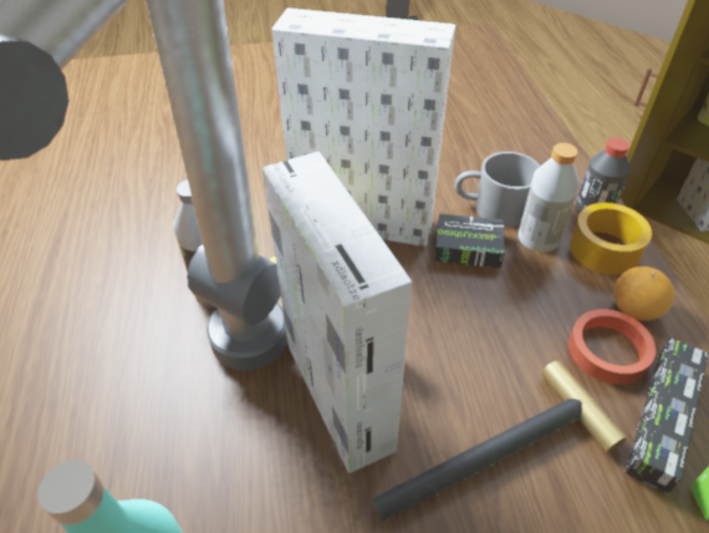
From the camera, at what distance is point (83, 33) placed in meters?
0.389

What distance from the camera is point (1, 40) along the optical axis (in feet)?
1.133

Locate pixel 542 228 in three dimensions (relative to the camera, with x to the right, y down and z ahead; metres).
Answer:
(0.266, -0.054, 0.840)

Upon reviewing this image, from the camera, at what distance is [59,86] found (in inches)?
15.30

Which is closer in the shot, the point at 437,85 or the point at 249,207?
the point at 249,207

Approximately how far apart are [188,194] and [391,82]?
10.70 inches

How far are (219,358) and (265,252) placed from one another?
7.86 inches

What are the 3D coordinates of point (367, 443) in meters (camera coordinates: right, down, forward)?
(0.013, 0.183, 0.615)

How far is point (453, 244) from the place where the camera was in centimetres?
84.0

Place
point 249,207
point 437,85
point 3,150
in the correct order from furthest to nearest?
point 437,85, point 249,207, point 3,150

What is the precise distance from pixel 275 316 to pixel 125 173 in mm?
447

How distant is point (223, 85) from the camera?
19.38 inches

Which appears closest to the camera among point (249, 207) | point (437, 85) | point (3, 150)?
point (3, 150)

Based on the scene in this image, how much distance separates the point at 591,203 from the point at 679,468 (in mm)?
419

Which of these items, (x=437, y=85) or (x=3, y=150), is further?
(x=437, y=85)

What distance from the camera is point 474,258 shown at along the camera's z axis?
0.843 m

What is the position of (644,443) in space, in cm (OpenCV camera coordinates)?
(30.4, 18.6, 62.7)

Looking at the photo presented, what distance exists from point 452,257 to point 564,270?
16.0cm

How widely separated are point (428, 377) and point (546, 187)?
301 millimetres

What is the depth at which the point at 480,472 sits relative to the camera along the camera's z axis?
2.119ft

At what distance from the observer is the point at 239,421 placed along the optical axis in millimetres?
689

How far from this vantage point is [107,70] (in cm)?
124.6
